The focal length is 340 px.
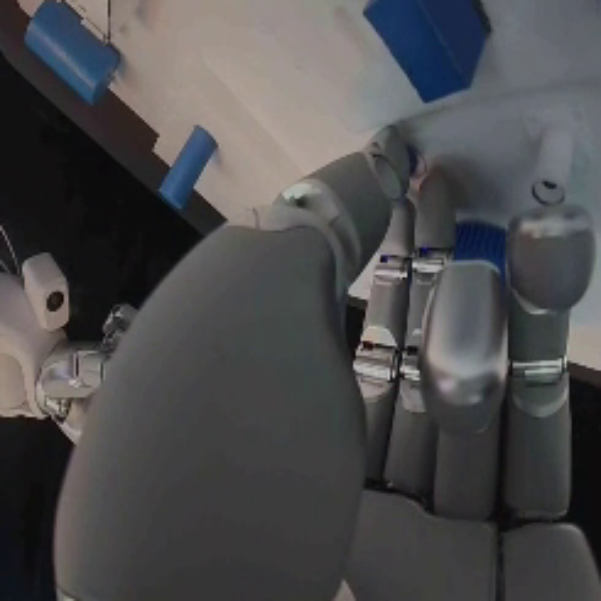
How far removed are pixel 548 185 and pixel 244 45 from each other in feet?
0.363

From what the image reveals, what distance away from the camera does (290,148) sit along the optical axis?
0.156 m

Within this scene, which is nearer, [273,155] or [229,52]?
[229,52]

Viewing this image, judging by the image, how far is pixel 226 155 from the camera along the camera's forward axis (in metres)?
0.182

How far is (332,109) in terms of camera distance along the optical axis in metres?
0.108

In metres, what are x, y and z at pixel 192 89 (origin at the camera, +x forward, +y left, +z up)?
(0.151, 0.056, 0.085)

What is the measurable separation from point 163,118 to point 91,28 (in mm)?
90

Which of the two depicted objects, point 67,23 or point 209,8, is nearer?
point 209,8

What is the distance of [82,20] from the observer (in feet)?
0.474

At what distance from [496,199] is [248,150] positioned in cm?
11.8

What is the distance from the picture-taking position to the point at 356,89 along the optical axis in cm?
9.3

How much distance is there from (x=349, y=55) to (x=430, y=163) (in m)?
0.045

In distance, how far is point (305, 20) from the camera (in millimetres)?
82

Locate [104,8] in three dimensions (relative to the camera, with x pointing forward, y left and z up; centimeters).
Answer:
(10.0, 7.9, 9.2)

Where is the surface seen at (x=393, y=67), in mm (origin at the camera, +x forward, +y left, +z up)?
(78, -24, 50)

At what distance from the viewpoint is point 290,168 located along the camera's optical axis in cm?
16.8

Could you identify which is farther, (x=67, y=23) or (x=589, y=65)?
(x=67, y=23)

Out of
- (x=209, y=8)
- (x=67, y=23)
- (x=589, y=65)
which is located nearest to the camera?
(x=589, y=65)

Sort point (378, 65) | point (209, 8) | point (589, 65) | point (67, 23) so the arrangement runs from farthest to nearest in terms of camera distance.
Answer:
1. point (67, 23)
2. point (209, 8)
3. point (378, 65)
4. point (589, 65)

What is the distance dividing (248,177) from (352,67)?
0.377 ft

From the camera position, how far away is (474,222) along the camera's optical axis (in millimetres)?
118

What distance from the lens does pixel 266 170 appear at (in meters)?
0.172

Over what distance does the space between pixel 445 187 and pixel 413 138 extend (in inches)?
0.71
